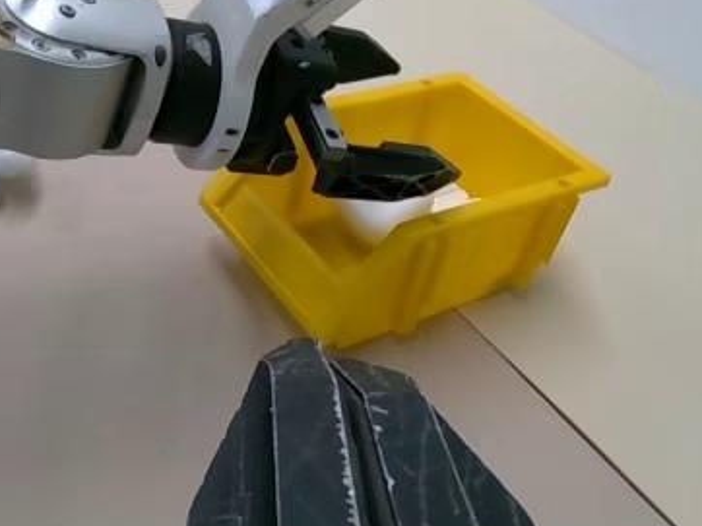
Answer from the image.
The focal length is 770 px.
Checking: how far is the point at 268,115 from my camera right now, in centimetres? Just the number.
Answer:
32.2
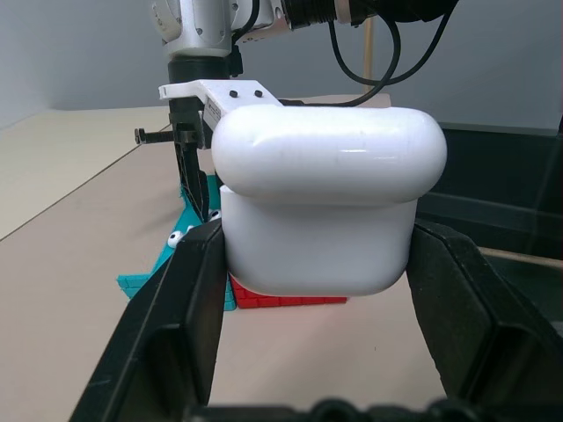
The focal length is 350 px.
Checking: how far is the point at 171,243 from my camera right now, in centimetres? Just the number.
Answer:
28.0
